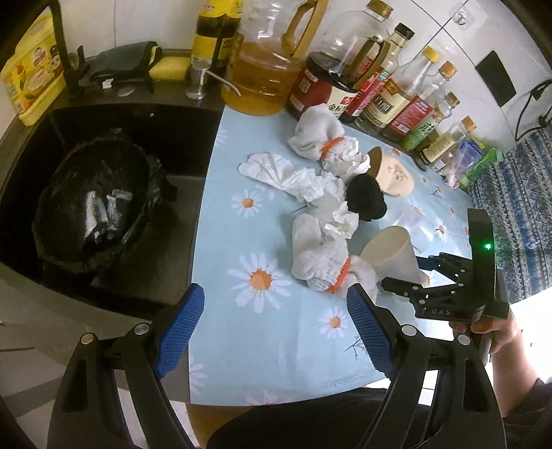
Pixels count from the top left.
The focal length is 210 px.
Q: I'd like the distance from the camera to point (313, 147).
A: 26.9 centimeters
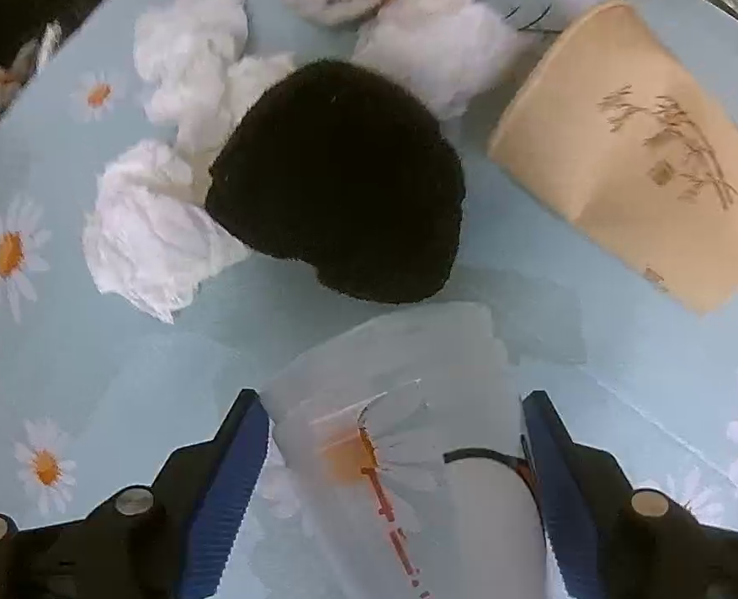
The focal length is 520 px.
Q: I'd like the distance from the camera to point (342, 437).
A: 11.5 centimeters
